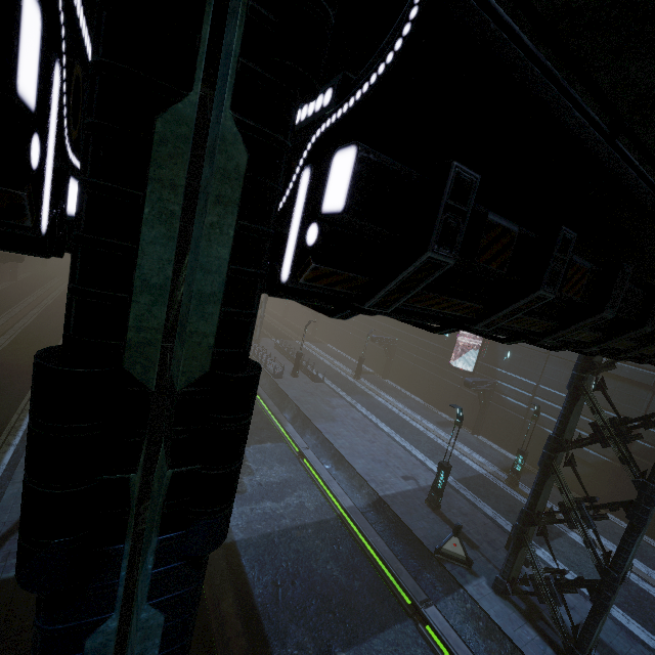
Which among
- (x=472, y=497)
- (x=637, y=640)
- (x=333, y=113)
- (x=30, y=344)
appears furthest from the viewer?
(x=30, y=344)

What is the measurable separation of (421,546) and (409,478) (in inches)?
188

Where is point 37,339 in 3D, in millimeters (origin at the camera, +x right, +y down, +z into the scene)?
(-23076, 936, 26047)

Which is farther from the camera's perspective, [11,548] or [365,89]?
[11,548]

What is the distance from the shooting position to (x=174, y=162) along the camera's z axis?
1584mm

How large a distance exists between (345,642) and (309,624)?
126 cm

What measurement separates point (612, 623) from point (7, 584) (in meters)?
20.5

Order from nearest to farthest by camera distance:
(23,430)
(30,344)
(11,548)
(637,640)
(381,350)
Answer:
(11,548)
(637,640)
(23,430)
(30,344)
(381,350)

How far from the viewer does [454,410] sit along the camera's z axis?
3039 cm

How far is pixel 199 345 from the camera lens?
6.14 feet

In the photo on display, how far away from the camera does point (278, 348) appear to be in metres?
38.9

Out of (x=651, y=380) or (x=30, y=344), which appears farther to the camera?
(x=30, y=344)

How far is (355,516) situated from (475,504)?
7.34 meters

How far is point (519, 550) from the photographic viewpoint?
40.4 ft

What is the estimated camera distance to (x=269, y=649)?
33.0 feet

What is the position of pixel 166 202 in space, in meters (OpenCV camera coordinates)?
(-0.79, -0.62, 1.61)

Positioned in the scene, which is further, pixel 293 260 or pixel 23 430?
pixel 23 430

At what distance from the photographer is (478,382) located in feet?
84.3

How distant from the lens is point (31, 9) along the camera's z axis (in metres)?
1.08

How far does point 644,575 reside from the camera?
15547 mm

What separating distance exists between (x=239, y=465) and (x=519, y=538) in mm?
14287

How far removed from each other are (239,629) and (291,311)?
176 feet

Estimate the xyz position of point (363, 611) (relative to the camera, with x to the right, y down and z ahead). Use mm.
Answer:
(1317, 10298, 11875)
